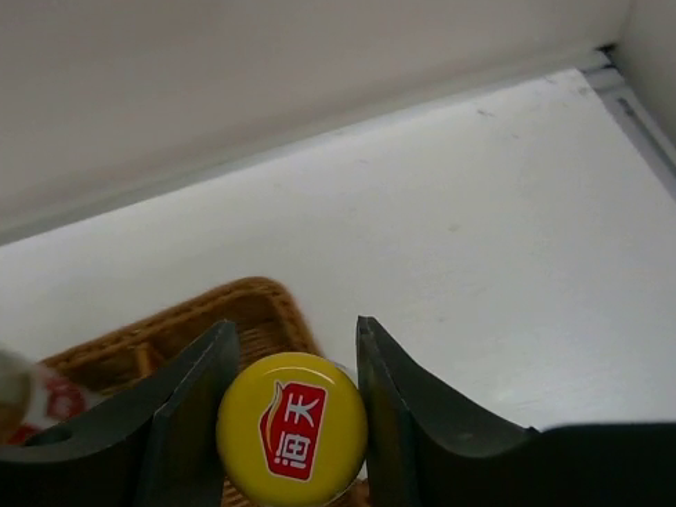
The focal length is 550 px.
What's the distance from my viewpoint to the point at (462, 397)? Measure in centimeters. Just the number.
9.2

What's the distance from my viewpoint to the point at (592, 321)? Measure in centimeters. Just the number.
44.2

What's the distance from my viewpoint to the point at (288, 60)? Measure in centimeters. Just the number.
50.7

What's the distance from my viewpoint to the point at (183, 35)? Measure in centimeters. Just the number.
45.1

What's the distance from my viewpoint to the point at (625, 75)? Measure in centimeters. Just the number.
60.0

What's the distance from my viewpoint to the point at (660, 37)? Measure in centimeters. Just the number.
53.8

